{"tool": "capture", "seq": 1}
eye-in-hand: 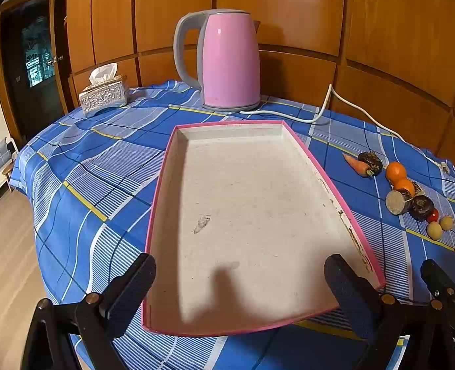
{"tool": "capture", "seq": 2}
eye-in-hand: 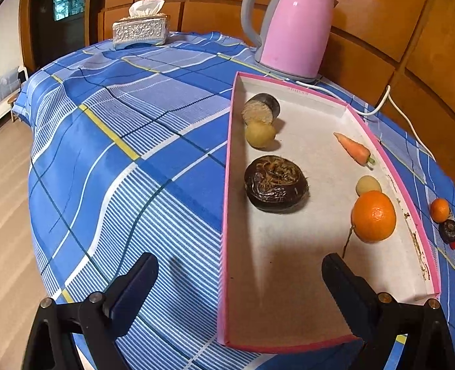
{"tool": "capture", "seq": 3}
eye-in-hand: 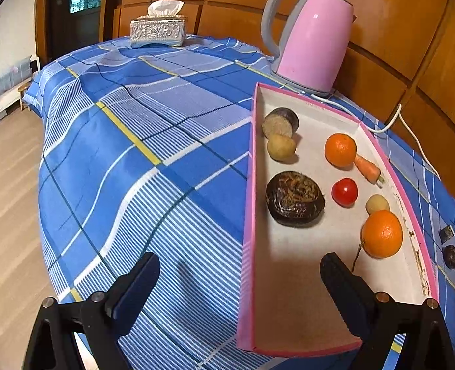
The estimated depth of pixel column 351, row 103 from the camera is 41.8 centimeters.
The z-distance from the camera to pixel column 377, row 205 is 16.2 centimeters.
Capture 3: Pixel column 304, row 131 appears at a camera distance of 25.2 centimeters.
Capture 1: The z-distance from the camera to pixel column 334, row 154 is 32.1 centimeters.
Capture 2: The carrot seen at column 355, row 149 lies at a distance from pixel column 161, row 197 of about 22.0 centimeters.
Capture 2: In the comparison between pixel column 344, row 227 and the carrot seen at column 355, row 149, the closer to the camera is pixel column 344, row 227.
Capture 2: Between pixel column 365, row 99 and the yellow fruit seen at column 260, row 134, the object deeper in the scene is pixel column 365, row 99.
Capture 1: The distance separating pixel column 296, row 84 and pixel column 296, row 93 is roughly 3.0 centimeters.
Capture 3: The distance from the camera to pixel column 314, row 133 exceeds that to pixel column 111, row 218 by 9.7 centimeters.
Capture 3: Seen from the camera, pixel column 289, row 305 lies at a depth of 10.8 centimeters.
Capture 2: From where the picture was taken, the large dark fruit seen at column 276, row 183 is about 13.4 centimeters away.
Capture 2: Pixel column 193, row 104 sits 23.8 centimeters from the camera.
